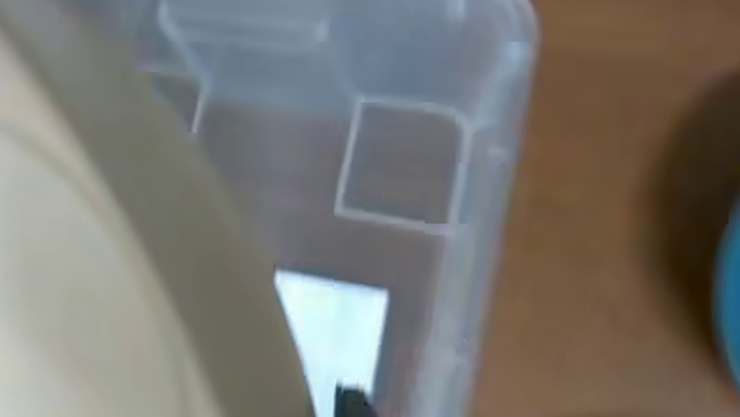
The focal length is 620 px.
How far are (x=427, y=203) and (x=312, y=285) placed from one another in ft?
0.28

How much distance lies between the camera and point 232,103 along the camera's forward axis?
0.40 metres

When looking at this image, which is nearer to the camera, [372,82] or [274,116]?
[372,82]

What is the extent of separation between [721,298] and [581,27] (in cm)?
17.1

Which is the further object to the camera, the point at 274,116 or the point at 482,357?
the point at 274,116

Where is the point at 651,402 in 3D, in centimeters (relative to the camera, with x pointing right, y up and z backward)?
(14.9, -10.4, -34.8)

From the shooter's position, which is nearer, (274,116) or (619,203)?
(619,203)

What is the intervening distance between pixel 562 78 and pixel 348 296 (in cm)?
18.2

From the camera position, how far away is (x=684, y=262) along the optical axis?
35.8 centimetres

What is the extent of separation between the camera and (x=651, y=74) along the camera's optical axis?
37.6 centimetres

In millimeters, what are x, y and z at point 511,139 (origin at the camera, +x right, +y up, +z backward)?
(54, 27, -247)

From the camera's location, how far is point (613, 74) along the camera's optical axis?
0.38 metres

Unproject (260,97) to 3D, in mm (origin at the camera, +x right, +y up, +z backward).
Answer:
(-71, 72, -392)

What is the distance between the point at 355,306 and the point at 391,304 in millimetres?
21

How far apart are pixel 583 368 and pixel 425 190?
0.13 metres

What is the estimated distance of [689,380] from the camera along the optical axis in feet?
1.14

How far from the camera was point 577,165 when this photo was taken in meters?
0.37

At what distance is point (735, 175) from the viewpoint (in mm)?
362

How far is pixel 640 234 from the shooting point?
0.36 metres

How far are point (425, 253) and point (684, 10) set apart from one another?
20.8 cm

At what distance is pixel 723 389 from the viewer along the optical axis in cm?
34.6
